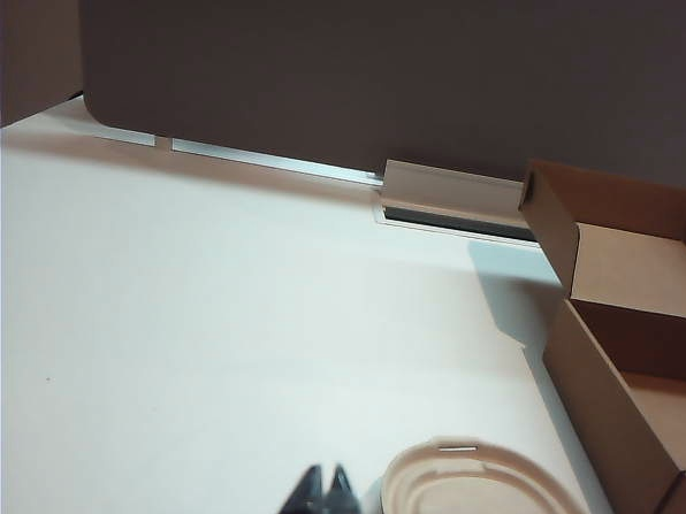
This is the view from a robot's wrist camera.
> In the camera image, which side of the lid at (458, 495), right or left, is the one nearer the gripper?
Left
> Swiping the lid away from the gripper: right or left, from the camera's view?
Right
